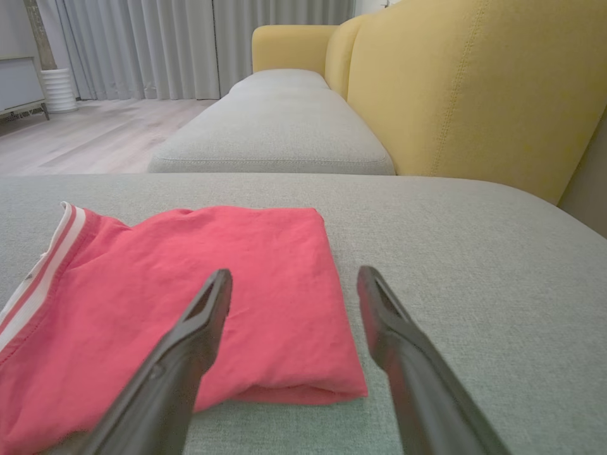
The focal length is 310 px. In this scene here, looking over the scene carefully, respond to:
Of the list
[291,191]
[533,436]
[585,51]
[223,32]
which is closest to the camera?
[533,436]

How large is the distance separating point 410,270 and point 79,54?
4488mm

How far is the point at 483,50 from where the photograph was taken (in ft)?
1.743

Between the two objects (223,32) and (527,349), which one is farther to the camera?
(223,32)

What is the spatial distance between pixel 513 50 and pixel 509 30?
0.097 ft

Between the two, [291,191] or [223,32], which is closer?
[291,191]

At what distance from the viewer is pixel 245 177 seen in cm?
44.3

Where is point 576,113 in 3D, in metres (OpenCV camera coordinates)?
(0.480, -0.201, 0.566)

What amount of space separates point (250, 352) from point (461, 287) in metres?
0.179

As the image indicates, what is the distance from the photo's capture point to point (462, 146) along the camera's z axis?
60.3cm

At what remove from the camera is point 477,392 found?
178 mm

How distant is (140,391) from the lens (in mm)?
60

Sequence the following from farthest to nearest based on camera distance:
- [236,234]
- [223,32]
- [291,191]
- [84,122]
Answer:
1. [223,32]
2. [84,122]
3. [291,191]
4. [236,234]

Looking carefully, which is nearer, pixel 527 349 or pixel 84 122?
pixel 527 349

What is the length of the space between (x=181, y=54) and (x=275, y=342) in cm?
407.9

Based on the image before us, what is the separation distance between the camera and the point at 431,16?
64.1 cm

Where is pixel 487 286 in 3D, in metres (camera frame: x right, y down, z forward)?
(0.148, 0.048, 0.253)

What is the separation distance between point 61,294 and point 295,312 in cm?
15.5

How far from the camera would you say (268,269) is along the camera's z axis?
0.682ft

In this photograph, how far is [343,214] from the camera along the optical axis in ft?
1.122

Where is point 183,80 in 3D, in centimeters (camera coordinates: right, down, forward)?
(-136.8, -167.3, 360.6)

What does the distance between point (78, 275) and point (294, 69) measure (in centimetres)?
289.0

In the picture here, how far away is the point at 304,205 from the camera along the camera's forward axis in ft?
1.171
